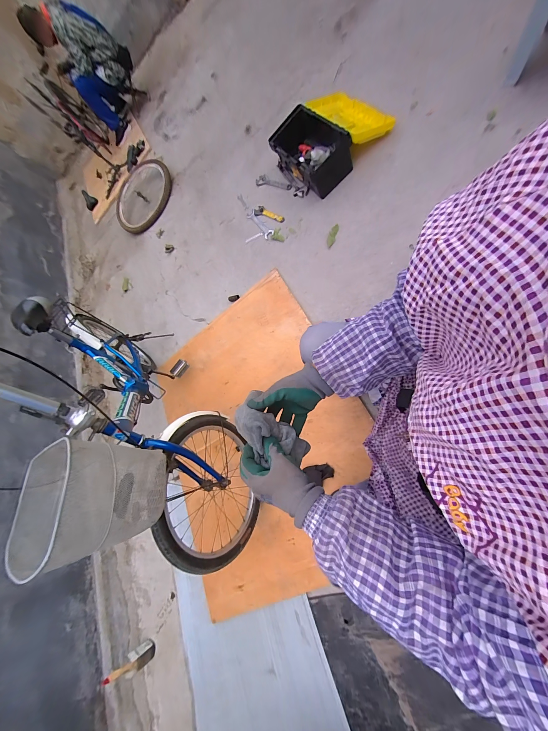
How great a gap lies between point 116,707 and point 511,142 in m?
2.743

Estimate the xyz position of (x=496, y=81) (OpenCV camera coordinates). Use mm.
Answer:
(916, -1168, 997)

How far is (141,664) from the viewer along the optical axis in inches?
41.25

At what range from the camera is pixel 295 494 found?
35.0 cm

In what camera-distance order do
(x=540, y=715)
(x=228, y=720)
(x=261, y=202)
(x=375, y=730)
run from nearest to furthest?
(x=540, y=715)
(x=375, y=730)
(x=228, y=720)
(x=261, y=202)

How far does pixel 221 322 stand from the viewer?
4.423 feet

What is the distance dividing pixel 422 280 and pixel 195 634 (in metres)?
1.507

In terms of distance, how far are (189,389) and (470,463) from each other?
1293 millimetres

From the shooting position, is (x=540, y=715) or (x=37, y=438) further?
(x=37, y=438)

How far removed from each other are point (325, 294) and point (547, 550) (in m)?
1.038

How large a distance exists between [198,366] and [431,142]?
1.460m

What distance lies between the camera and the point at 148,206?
2097mm

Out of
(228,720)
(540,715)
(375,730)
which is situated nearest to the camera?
(540,715)

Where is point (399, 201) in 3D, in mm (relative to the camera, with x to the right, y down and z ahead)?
(542, -708, 1043)

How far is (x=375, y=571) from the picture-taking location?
273mm

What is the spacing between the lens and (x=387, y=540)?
297 millimetres

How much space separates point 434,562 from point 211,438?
107.0 centimetres

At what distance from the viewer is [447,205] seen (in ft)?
0.767

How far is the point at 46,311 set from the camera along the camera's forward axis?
92.2 centimetres

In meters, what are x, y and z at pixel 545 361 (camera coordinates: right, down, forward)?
(0.146, -0.002, 0.130)

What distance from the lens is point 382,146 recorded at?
3.712ft

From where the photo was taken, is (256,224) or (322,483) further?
(256,224)

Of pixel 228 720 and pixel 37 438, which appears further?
pixel 37 438
